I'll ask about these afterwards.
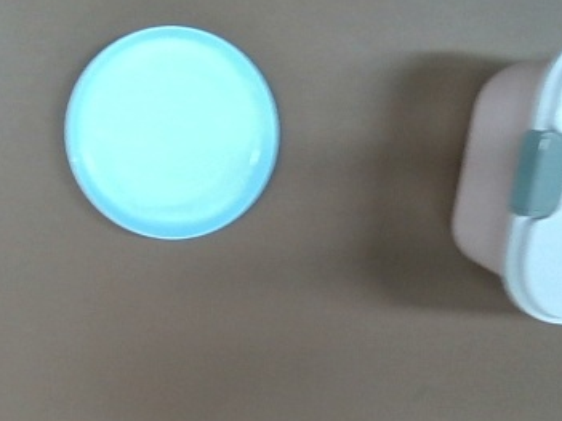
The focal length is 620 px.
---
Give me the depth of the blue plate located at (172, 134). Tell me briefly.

Approximately 0.565 m.

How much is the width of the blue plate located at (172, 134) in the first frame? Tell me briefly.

Approximately 0.191 m.

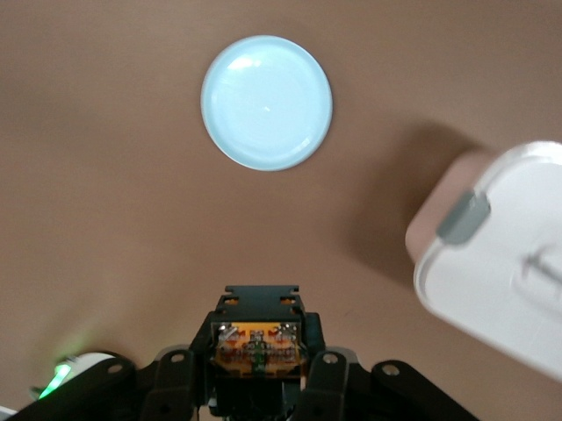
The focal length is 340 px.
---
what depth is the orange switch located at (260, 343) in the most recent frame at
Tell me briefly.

Maybe 0.127 m.

